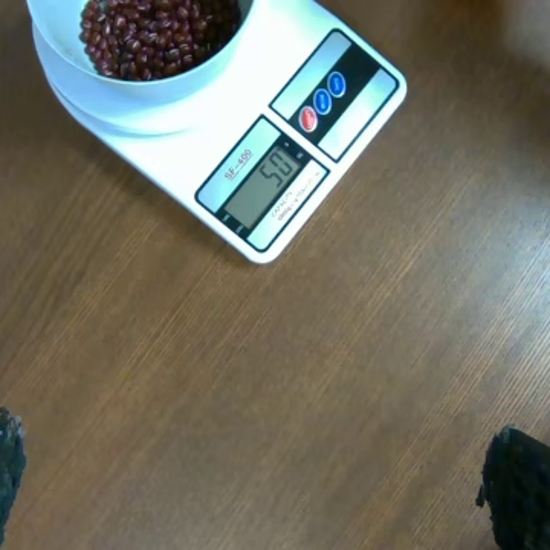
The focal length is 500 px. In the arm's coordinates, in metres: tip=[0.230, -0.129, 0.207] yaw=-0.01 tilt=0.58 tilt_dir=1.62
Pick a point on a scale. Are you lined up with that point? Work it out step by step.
Scale: pixel (298, 145)
Spot straight below the gripper: (272, 372)
Gap right in the image ≈ 0.016 m
Gap up in the image ≈ 0.140 m
Image right, in the arm's axes = (cos(yaw), sin(yaw)) = (cos(-0.01), sin(-0.01)) = (1.000, -0.010)
Image up, in the arm's axes = (-sin(yaw), cos(yaw)) = (0.010, 1.000)
Move = gap right × image right + gap up × image up = 0.016 × (1.000, -0.010) + 0.140 × (0.010, 1.000) = (0.017, 0.140) m
New position = tip + move = (0.230, -0.129) + (0.017, 0.140) = (0.247, 0.011) m
Length of the move = √(0.017² + 0.140²) = 0.141 m
Lined up (within 0.02 m)? 0.141 ≥ 0.02, so no
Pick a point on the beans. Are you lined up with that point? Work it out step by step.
Beans: pixel (155, 28)
Spot straight below the gripper: (272, 372)
Gap right in the image ≈ -0.067 m
Gap up in the image ≈ 0.194 m
Image right, in the arm's axes = (cos(yaw), sin(yaw)) = (cos(-0.01), sin(-0.01)) = (1.000, -0.010)
Image up, in the arm's axes = (-sin(yaw), cos(yaw)) = (0.010, 1.000)
Move = gap right × image right + gap up × image up = -0.067 × (1.000, -0.010) + 0.194 × (0.010, 1.000) = (-0.065, 0.195) m
New position = tip + move = (0.230, -0.129) + (-0.065, 0.195) = (0.165, 0.066) m
Length of the move = √((-0.065)² + 0.195²) = 0.206 m
Lined up (within 0.02 m)? 0.206 ≥ 0.02, so no
